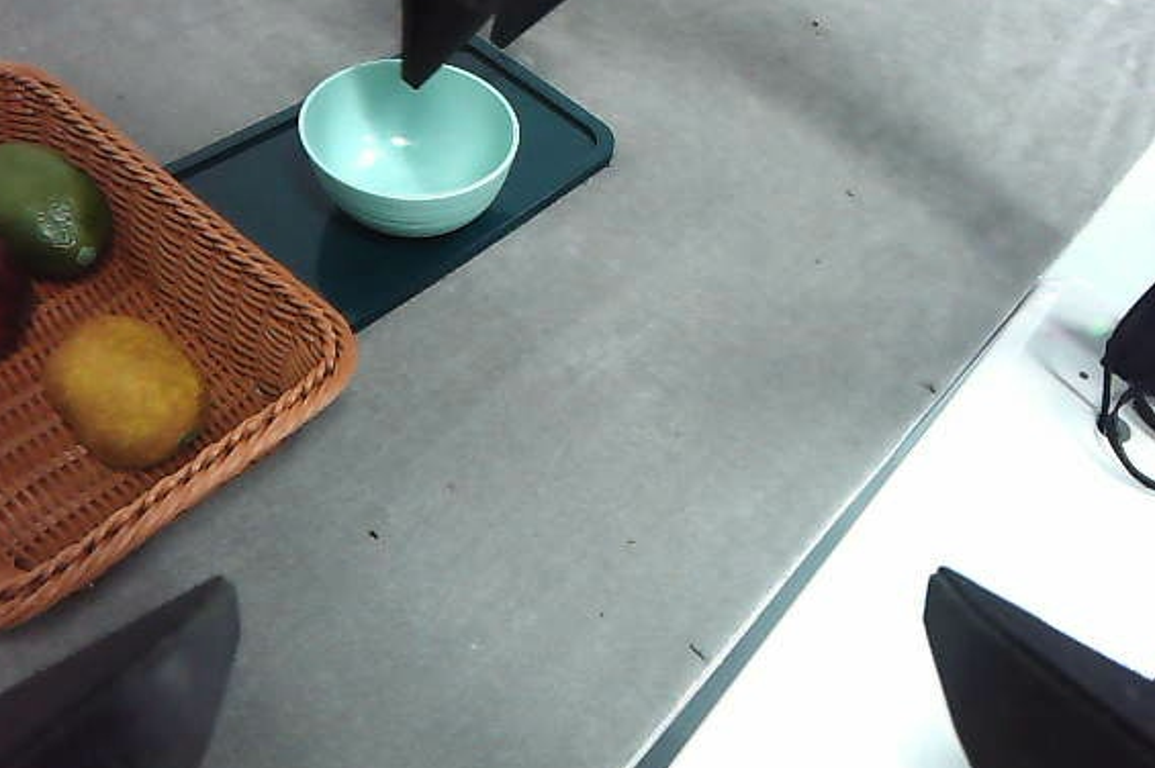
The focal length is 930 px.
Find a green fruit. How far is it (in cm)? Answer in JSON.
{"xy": [41, 205], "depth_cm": 44.6}
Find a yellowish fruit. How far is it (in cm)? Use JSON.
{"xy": [123, 389], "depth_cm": 39.8}
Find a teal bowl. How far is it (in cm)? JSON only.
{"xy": [407, 141], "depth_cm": 57.3}
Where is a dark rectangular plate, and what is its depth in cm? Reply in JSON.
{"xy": [552, 141], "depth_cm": 61.2}
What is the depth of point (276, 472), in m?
0.444
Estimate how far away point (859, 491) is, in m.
0.484
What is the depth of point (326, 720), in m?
0.381
